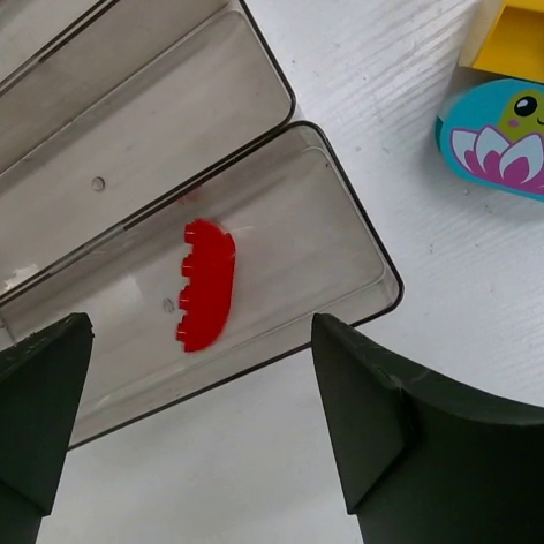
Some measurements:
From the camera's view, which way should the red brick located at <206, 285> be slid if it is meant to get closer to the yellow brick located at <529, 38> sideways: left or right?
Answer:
Right.
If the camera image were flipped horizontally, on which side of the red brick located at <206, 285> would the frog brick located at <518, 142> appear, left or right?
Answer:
Left.
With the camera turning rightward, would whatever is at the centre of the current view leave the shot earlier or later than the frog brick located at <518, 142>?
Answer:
Earlier.
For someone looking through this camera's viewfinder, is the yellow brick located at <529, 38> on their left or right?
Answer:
Right.
